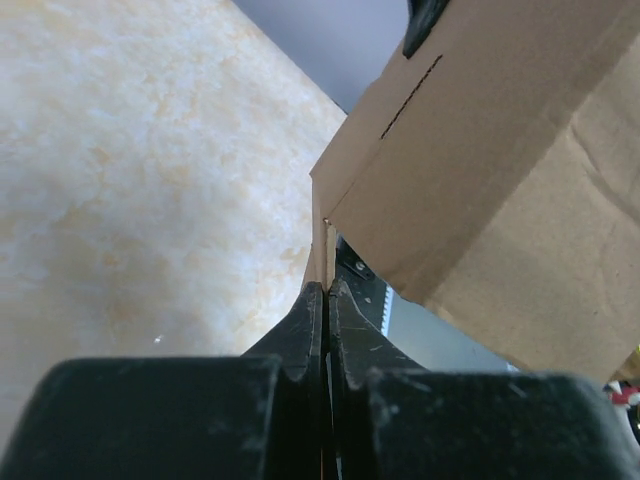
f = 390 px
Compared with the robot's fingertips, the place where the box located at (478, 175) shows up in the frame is higher.
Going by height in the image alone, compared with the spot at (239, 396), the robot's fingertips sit higher.
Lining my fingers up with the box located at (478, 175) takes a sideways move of 4 centimetres to the right.
